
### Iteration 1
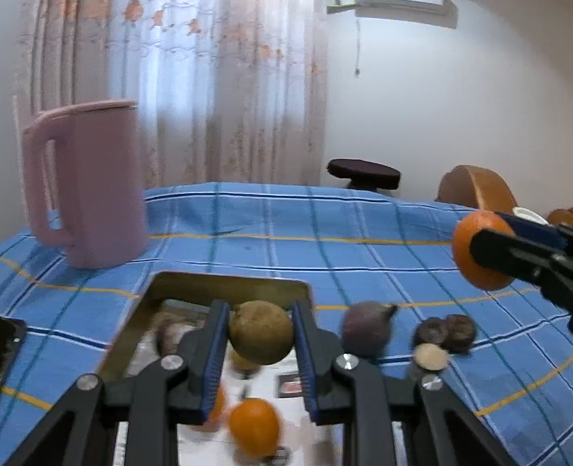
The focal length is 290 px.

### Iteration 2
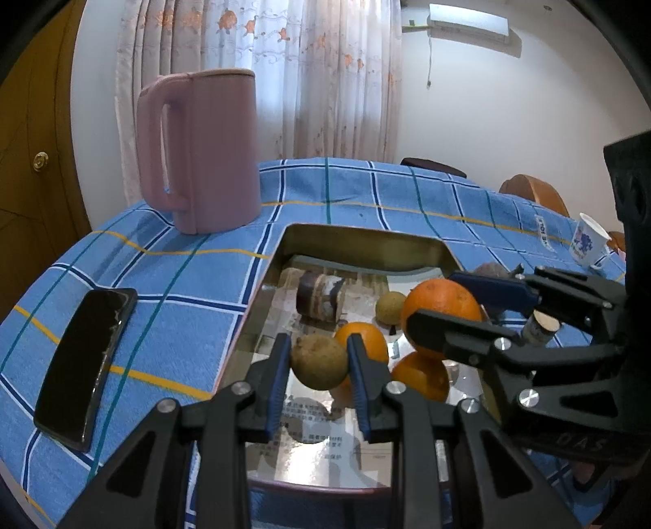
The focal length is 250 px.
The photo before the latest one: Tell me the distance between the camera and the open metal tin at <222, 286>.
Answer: Approximately 25.7cm.
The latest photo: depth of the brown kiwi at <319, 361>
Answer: Approximately 10.2cm.
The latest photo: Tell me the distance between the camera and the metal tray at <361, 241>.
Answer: That's 22.4cm.
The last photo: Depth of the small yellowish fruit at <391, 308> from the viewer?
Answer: The depth is 17.8cm.
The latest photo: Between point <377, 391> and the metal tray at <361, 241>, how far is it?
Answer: The distance is about 16.5cm.
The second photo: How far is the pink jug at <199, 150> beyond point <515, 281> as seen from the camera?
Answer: The pink jug at <199, 150> is farther by 13.1cm.
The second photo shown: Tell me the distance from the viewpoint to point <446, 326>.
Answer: Estimated at 9.6cm.
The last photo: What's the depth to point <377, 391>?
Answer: Approximately 7.7cm.
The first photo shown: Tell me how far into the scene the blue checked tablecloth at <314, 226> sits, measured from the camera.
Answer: 45.0cm, roughly.
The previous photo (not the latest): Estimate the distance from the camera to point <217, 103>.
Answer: Roughly 130.6cm.
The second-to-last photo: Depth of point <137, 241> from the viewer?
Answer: Depth: 34.9cm.
